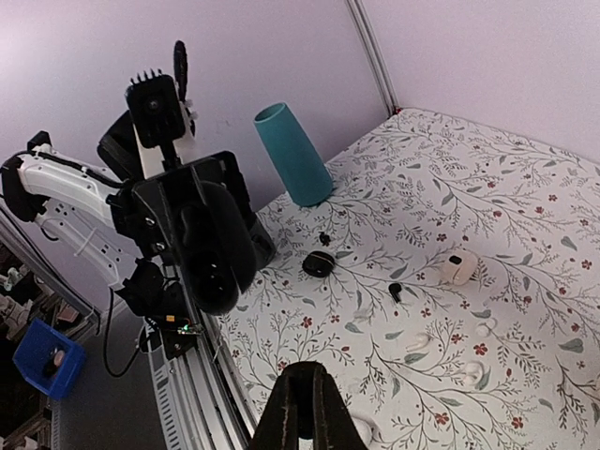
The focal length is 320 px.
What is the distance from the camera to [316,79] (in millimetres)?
754

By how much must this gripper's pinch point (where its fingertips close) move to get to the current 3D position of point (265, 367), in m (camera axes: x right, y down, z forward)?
(-0.054, 0.162, 0.346)

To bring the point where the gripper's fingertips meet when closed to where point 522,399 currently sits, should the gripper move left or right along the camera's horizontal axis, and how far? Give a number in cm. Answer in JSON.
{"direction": "right", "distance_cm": 24.3}

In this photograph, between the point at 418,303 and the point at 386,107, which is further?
the point at 386,107

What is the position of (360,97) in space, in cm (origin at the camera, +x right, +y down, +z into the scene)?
(16.5, -35.1, 83.3)

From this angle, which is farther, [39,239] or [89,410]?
[39,239]

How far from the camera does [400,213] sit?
21.76 inches

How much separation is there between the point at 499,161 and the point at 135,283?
2.307ft

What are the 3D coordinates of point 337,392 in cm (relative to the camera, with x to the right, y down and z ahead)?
(1.0, 4.6, 7.9)

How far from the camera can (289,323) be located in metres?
0.483

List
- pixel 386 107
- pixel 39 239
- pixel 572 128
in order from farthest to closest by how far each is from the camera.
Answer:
1. pixel 386 107
2. pixel 39 239
3. pixel 572 128

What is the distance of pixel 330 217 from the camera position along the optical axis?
62.9 cm

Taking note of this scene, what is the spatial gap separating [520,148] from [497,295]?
0.345m

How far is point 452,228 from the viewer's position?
478 millimetres

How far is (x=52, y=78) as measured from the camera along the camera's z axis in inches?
18.75

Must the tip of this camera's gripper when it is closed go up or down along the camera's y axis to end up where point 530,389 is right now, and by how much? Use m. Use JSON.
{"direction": "down", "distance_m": 0.133}

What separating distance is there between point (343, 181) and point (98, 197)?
1.652 feet

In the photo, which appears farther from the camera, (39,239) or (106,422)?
(39,239)

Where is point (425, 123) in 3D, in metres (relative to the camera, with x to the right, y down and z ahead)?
(0.311, -0.251, 0.735)

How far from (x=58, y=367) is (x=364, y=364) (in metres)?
0.790

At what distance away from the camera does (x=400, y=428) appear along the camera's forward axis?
0.301 meters

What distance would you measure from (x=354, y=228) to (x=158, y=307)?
0.394 meters

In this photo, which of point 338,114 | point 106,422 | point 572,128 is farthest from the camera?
point 338,114

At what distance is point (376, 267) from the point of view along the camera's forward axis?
0.491m

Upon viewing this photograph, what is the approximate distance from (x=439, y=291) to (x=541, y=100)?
42.1cm

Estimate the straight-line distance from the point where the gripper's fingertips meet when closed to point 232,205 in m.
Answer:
0.096

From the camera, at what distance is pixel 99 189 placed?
33.4 centimetres
